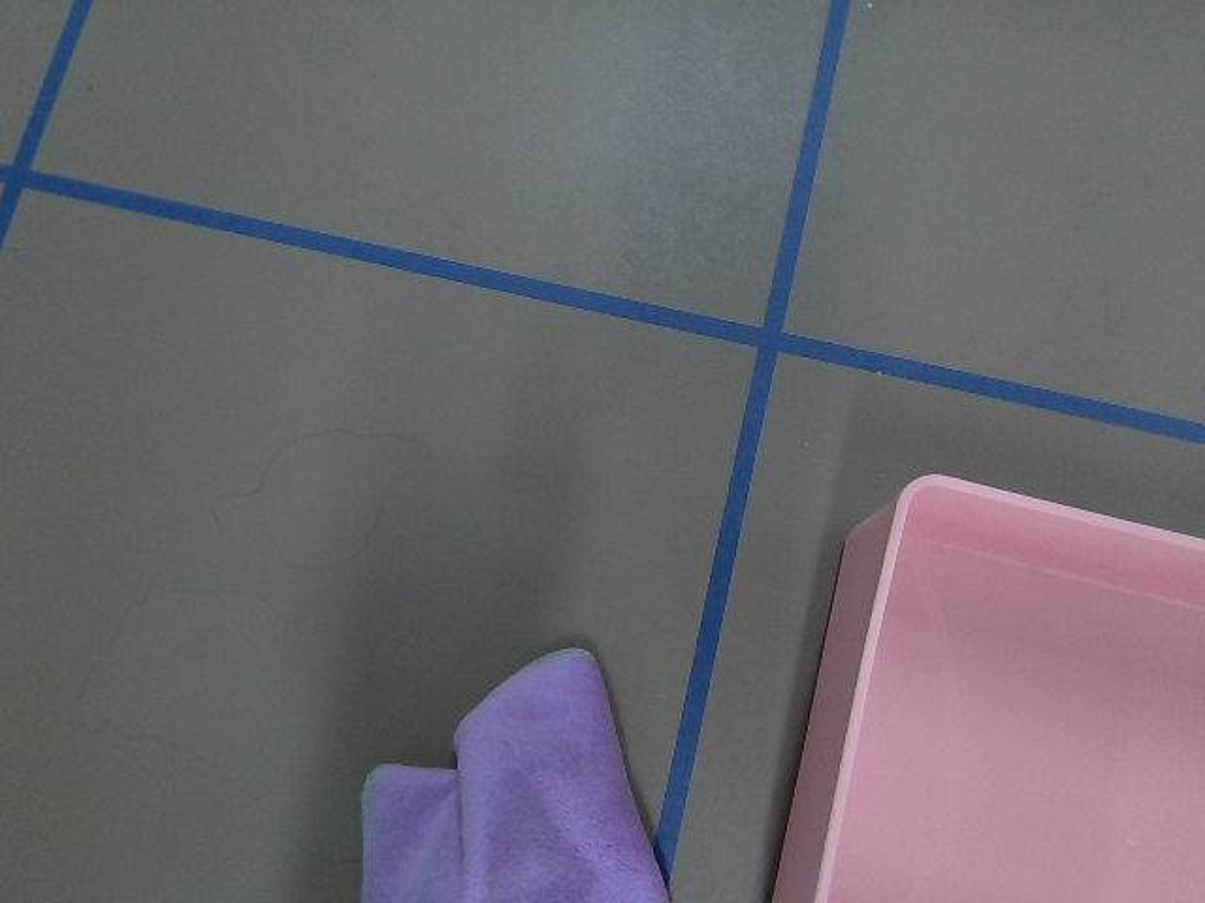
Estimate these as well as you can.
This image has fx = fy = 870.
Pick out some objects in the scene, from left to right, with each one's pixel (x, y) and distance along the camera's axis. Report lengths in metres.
purple cloth: [537, 806], 0.348 m
pink plastic bin: [1010, 698], 0.405 m

